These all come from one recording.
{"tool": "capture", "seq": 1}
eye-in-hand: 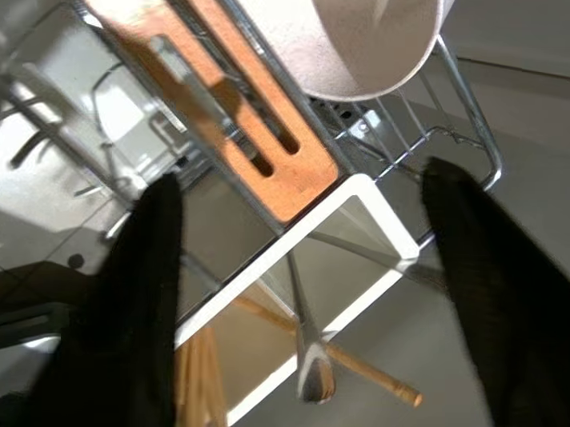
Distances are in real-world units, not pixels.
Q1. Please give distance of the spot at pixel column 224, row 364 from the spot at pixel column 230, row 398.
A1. 2.0 centimeters.

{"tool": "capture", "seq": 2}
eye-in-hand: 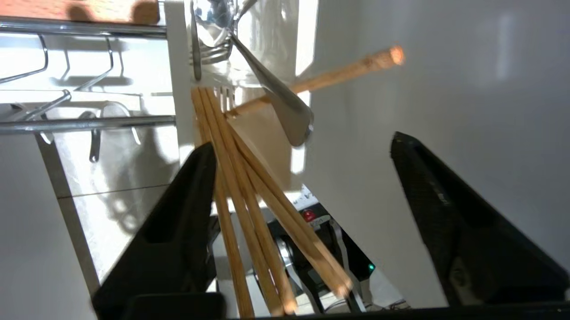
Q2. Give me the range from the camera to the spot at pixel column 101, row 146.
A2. 68.1 centimeters.

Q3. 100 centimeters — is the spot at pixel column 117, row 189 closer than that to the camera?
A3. Yes.

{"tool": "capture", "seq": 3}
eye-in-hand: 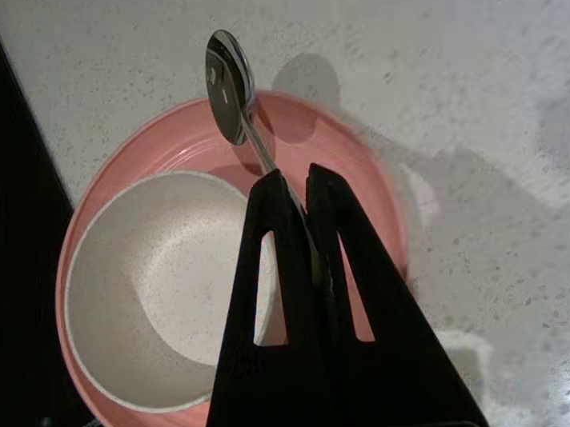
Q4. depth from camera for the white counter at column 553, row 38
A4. 25.7 centimeters.

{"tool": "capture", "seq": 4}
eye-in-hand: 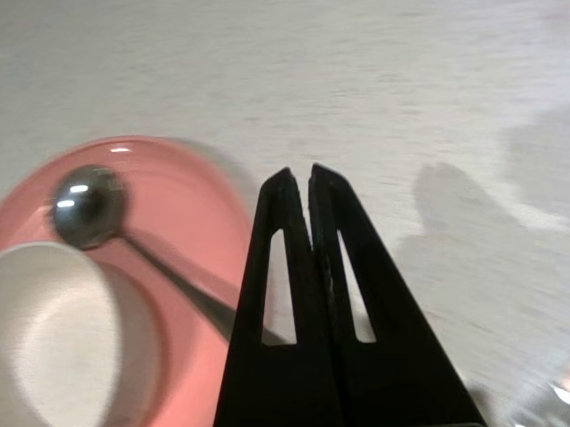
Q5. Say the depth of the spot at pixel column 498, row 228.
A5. 24.0 centimeters.

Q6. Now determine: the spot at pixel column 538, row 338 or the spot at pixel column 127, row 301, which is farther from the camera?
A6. The spot at pixel column 127, row 301.

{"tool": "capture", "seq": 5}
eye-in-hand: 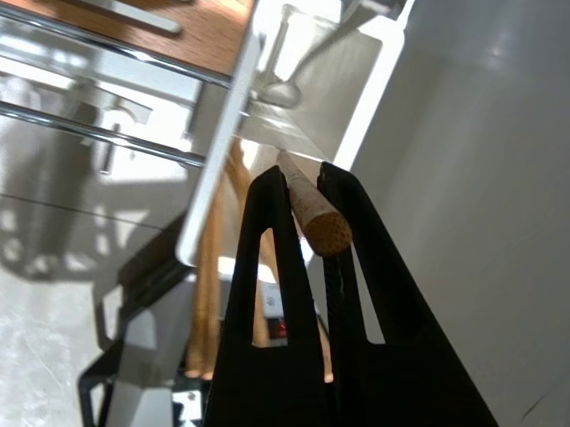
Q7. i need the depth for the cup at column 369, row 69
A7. 26.3 centimeters.

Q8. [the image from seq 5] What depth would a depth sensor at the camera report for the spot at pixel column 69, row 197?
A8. 85.2 centimeters.

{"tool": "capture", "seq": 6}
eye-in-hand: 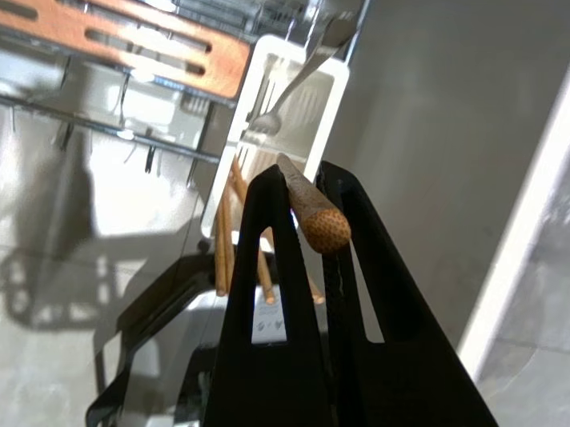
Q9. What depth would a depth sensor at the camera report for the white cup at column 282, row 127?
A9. 43.2 centimeters.

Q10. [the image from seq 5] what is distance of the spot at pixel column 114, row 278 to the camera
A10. 93.3 centimeters.

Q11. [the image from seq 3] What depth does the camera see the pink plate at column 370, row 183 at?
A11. 26.3 centimeters.

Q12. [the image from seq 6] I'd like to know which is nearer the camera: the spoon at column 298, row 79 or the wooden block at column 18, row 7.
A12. The wooden block.

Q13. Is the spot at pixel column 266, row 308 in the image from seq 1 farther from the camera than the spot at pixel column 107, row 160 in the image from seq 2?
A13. No.

